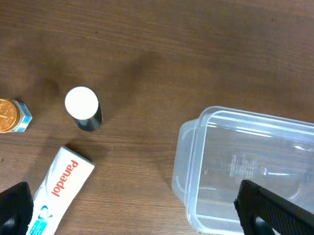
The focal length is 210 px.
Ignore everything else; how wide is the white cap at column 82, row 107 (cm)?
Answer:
3
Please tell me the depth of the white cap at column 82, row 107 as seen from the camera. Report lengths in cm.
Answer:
20
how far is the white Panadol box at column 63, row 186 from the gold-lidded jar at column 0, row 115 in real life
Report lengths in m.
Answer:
0.11
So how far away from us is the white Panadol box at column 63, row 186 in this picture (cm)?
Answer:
26
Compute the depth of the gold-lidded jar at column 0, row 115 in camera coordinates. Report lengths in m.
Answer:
0.24
